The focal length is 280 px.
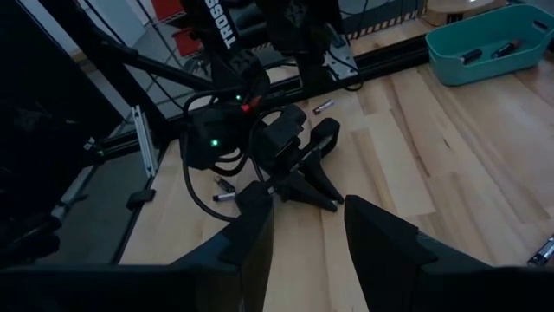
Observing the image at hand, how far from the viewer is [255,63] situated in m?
0.389

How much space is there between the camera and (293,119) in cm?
35.9

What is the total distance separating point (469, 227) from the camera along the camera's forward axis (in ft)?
0.980

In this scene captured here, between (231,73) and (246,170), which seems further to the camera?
(246,170)

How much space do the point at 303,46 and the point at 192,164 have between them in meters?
0.277

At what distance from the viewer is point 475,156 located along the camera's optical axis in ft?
1.162

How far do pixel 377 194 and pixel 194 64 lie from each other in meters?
2.928

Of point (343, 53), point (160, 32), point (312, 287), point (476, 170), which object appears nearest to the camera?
point (312, 287)

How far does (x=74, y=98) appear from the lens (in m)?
2.389

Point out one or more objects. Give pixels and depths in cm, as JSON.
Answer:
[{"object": "teal tray", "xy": [485, 43], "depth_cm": 47.9}]

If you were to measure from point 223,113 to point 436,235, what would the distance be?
11.76 inches

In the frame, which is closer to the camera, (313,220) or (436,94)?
(313,220)

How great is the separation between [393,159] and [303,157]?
127 mm

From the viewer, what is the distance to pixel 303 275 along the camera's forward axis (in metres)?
0.327

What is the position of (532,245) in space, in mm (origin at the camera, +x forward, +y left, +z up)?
(268, -243, -85)

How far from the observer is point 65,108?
2304 millimetres

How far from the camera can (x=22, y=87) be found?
201.1 centimetres

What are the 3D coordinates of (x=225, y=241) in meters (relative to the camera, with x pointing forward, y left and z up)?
(0.069, 0.013, -0.021)
